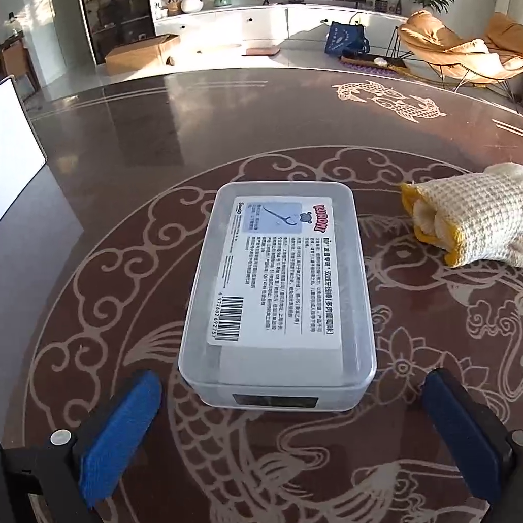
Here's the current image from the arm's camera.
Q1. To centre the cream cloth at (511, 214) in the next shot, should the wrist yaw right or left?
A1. right

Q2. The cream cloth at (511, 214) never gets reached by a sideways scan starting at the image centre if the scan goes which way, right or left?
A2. left

